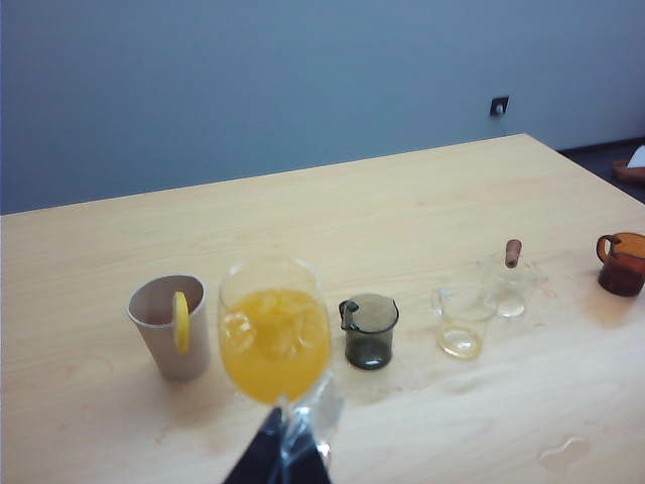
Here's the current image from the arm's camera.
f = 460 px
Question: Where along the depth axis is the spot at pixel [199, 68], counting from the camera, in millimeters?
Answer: 1636 millimeters

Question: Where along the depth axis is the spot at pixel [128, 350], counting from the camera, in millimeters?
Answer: 510 millimeters

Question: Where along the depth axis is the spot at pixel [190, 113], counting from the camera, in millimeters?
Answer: 1721 millimeters

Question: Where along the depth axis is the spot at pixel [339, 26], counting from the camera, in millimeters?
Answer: 1745 millimeters

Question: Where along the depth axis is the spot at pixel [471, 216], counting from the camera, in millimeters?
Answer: 724 millimeters

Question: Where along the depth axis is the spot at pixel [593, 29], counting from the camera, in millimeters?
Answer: 2217 millimeters

